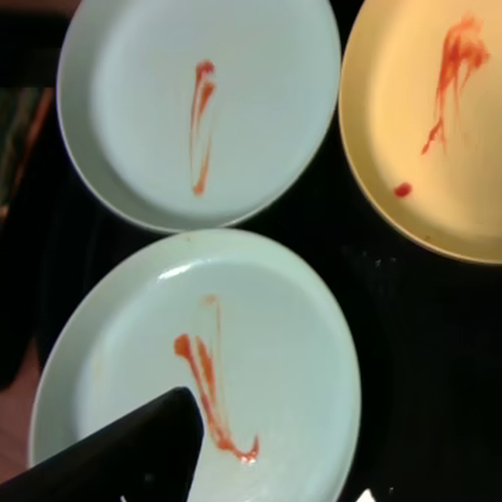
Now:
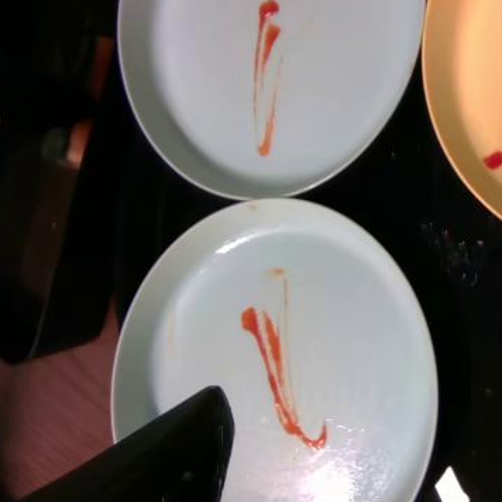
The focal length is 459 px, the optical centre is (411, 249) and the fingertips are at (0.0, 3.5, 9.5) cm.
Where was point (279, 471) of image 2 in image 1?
[215, 484]
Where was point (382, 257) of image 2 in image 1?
[311, 278]
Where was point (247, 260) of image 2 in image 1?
[181, 289]
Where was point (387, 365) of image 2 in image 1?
[314, 378]
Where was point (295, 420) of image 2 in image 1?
[228, 437]
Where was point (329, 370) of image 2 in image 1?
[260, 386]
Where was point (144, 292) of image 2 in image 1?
[74, 323]
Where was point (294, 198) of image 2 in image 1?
[228, 228]
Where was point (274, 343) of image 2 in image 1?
[207, 366]
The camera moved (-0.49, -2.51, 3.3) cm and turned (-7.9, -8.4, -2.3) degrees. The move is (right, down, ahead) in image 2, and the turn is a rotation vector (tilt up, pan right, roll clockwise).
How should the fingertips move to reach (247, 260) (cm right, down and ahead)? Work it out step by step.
In image 1: (181, 289)
Lens distortion: small
Without the rotation = (181, 289) rotated by (7.9, 8.4, 2.3) degrees = (260, 218)
Parallax in y = 218 - 260 = -42 px
Pixels from centre = 218 - 249 = -31 px
Depth = (focal length · move down - pixels from centre · move ahead) / parallax = (459 · (-2.51) - (-31) · 3.3) / (-42) = (-1152.09 - (-102.3)) / (-42) = -1049.79 / (-42) = 25.0 cm
Right of the camera = (x - centre x) · depth / focal length = (247 - 411) · 25.0 / 459 = -8.9 cm
Down from the camera = (y - centre y) · depth / focal length = (260 - 249) · 25.0 / 459 = 0.6 cm
From the fingertips = (right, down, depth) - fingertips = (-8.9, 0.6, 25.0) - (0.0, 3.5, 9.5) = (-8.9, -2.9, 15.5) cm
Would closing now pinch that exact spot? no
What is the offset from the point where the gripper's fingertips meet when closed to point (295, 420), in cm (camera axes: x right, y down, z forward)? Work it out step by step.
In image 1: (228, 437)
Lens distortion: small
Without the rotation = (228, 437) rotated by (7.9, 8.4, 2.3) degrees = (303, 355)
Parallax in y = 355 - 420 = -65 px
Pixels from centre = 355 - 249 = 106 px
Depth = (focal length · move down - pixels from centre · move ahead) / parallax = (459 · (-2.51) - 106 · 3.3) / (-65) = (-1152.09 - 349.8) / (-65) = -1501.89 / (-65) = 23.1 cm
Right of the camera = (x - centre x) · depth / focal length = (295 - 411) · 23.1 / 459 = -5.8 cm
Down from the camera = (y - centre y) · depth / focal length = (420 - 249) · 23.1 / 459 = 8.6 cm
From the fingertips = (right, down, depth) - fingertips = (-5.8, 8.6, 23.1) - (0.0, 3.5, 9.5) = (-5.8, 5.1, 13.6) cm
Would closing now pinch that exact spot? no
